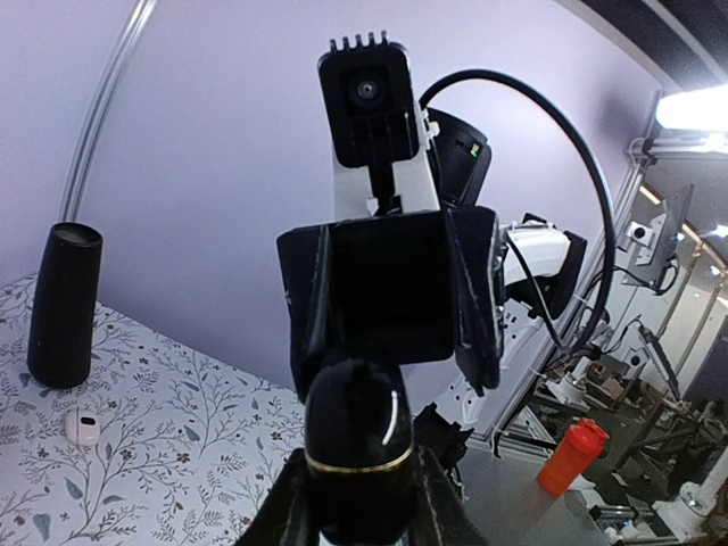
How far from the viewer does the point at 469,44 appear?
601 millimetres

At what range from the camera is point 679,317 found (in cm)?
334.5

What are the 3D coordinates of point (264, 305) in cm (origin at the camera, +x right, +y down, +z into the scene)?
(-17.7, 6.9, 70.1)

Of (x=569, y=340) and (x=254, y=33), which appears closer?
(x=254, y=33)

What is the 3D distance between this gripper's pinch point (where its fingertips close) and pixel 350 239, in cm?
9.3

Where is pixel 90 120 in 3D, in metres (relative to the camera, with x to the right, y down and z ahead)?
(-0.512, -0.281, 0.577)

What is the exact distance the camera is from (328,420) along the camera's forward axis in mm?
68

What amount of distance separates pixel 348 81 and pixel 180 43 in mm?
644

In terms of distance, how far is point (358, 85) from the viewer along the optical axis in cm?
13.9

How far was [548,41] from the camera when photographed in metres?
0.600

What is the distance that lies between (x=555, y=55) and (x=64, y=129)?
3.032 feet

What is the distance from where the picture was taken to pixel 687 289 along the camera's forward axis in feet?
10.817

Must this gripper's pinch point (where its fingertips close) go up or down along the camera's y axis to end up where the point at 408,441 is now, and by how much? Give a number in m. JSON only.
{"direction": "up", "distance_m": 0.019}

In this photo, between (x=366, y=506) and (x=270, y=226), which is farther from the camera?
(x=270, y=226)

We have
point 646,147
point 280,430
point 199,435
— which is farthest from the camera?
point 646,147

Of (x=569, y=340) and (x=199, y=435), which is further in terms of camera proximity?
(x=569, y=340)

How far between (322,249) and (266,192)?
1.789 ft

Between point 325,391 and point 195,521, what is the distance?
40.9 cm

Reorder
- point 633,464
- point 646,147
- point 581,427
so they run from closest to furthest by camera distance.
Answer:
point 646,147
point 581,427
point 633,464

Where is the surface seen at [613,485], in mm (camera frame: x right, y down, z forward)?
(2033, 1744, 2319)

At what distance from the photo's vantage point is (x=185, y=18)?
56.7 centimetres

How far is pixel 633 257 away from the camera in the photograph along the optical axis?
687 mm

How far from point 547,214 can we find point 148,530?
2.587 ft

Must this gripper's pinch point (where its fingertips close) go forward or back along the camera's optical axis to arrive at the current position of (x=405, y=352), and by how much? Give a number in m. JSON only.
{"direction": "forward", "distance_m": 0.078}

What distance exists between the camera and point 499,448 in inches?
30.87

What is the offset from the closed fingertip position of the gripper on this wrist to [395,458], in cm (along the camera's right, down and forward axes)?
(0.6, -1.7, -3.0)

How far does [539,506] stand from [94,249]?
856 mm
